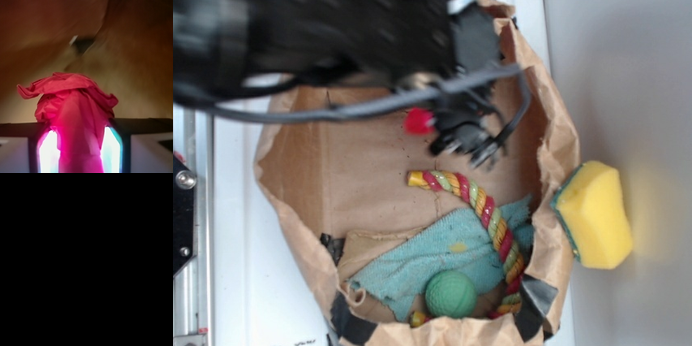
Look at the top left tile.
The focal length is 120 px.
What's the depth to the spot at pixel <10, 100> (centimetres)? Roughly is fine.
12 centimeters.
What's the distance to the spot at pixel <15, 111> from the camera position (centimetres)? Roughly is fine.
12 centimeters.
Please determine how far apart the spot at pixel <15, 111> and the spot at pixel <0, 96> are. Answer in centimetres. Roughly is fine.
2 centimeters.
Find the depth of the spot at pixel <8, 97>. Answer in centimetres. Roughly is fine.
12 centimeters.
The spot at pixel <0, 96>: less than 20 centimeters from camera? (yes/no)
Yes.
